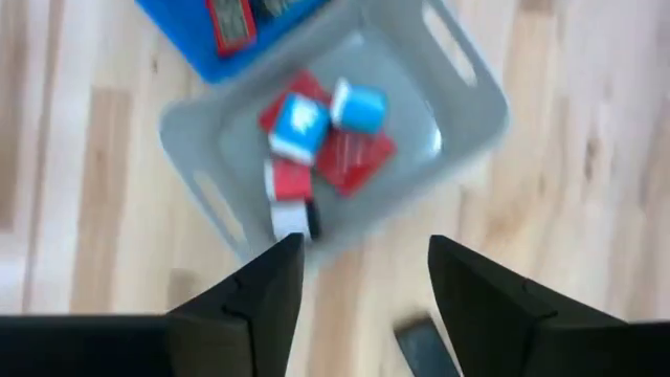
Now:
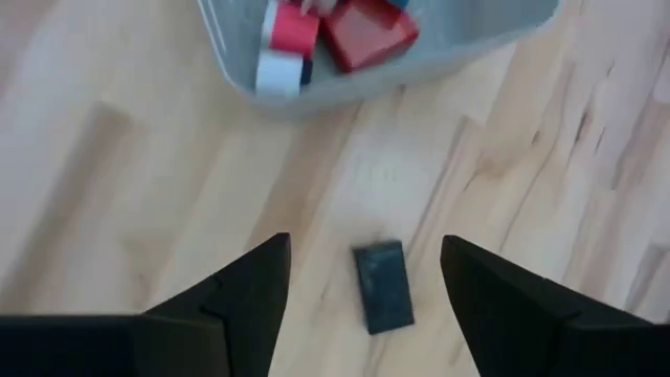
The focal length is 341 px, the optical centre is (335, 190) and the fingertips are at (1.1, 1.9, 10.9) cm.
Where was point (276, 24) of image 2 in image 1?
[276, 184]
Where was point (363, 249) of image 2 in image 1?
[403, 330]
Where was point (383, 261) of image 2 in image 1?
[421, 339]
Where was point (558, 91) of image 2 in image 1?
[554, 134]
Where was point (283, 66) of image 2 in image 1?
[291, 215]
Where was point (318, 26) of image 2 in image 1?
[310, 174]
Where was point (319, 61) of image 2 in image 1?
[321, 186]
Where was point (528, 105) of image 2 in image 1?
[525, 158]
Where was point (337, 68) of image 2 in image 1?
[337, 191]
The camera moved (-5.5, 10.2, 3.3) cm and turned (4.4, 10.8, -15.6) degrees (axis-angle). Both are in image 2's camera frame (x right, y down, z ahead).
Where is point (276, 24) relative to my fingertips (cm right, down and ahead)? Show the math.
Same point in image 1: (276, 184)
Lens distortion: small
With the camera's turn undone = (276, 184) rotated by (-4.4, -10.8, 15.6) degrees = (208, 185)
Parallax in y = 185 - 24 = 161 px
Pixels from centre = 185 - 190 = -5 px
Depth = (focal length * move down - pixels from centre * move ahead) / parallax = (341 * 10.2 - (-5) * 3.3) / 161 = (3478.2 - (-16.5)) / 161 = 3494.7 / 161 = 21.7 cm
Right of the camera = (x - centre x) * depth / focal length = (276 - 335) * 21.7 / 341 = -3.8 cm
Down from the camera = (y - centre y) * depth / focal length = (24 - 190) * 21.7 / 341 = -10.6 cm
From the fingertips = (right, down, depth) - fingertips = (-3.8, -10.6, 21.7) - (1.1, 1.9, 10.9) = (-4.9, -12.5, 10.8) cm
Would closing now pinch that exact spot? no
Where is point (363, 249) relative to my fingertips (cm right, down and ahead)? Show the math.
Same point in image 1: (403, 330)
Lens distortion: small
With the camera's turn undone = (403, 330) rotated by (-4.4, -10.8, 15.6) degrees = (295, 365)
Parallax in y = 365 - 249 = 116 px
Pixels from centre = 365 - 190 = 175 px
Depth = (focal length * move down - pixels from centre * move ahead) / parallax = (341 * 10.2 - 175 * 3.3) / 116 = (3478.2 - 577.5) / 116 = 2900.7 / 116 = 25.0 cm
Right of the camera = (x - centre x) * depth / focal length = (363 - 335) * 25.0 / 341 = 2.1 cm
Down from the camera = (y - centre y) * depth / focal length = (249 - 190) * 25.0 / 341 = 4.3 cm
From the fingertips = (right, down, depth) - fingertips = (2.1, 4.3, 25.0) - (1.1, 1.9, 10.9) = (1.0, 2.4, 14.1) cm
Would closing now pinch that exact spot? no
